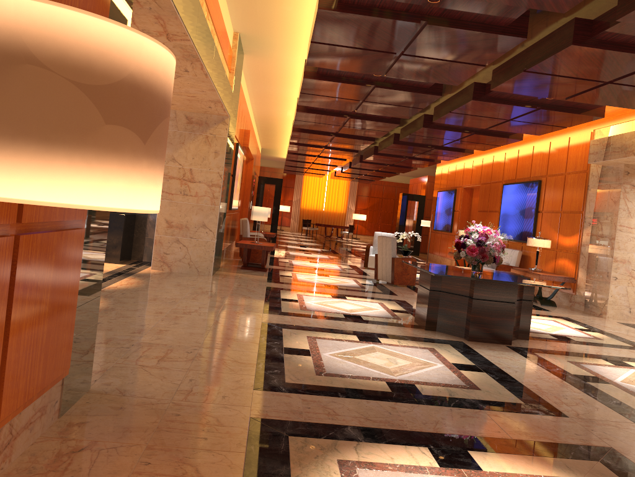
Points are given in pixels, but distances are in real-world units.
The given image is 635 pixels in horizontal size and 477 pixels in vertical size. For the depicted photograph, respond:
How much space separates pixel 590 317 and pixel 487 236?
13.5ft

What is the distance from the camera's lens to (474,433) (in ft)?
11.4

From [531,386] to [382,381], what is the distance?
1.37 meters

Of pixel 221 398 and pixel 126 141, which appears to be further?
pixel 221 398

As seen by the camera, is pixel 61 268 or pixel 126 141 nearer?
pixel 126 141

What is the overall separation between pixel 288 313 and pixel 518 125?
233 inches

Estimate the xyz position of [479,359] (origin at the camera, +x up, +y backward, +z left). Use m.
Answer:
(-1.42, -5.49, -1.61)

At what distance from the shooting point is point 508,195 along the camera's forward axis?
14.1 meters

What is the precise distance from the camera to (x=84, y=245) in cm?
306

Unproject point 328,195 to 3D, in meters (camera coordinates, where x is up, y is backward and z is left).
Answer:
(1.26, -33.84, -0.71)

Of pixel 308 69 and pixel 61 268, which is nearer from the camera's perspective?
pixel 61 268

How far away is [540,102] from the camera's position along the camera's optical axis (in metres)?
8.57

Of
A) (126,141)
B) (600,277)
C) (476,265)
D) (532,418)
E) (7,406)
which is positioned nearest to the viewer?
(126,141)

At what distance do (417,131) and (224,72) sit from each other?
5419 millimetres

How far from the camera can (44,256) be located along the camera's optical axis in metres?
2.45

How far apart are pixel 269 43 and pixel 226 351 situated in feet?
21.8

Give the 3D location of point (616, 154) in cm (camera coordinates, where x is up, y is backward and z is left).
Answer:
(104, -927, -505)

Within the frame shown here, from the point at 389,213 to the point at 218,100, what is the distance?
26.9 meters

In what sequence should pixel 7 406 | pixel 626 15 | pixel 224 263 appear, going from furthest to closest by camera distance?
pixel 224 263
pixel 626 15
pixel 7 406

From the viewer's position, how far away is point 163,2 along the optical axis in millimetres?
4217

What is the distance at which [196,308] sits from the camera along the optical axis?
6410 millimetres

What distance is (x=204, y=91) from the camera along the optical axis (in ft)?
24.5

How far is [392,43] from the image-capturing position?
6.24 meters
